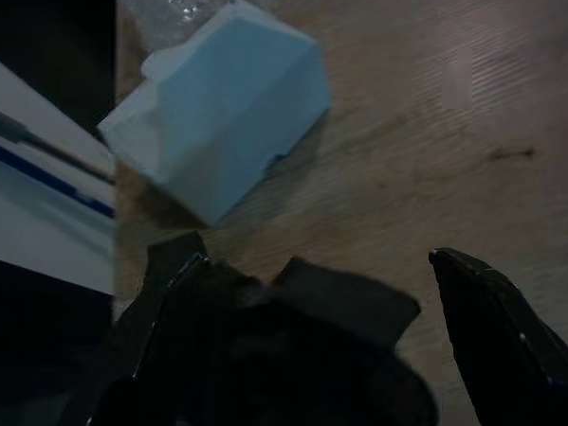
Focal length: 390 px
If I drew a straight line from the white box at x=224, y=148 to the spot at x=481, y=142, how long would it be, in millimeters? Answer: 122
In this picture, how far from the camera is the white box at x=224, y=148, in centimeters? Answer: 19.2
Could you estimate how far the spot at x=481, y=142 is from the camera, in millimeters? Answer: 177
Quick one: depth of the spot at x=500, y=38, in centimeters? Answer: 19.7
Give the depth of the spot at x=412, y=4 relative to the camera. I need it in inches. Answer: 9.0
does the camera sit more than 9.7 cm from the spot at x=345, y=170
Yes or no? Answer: yes
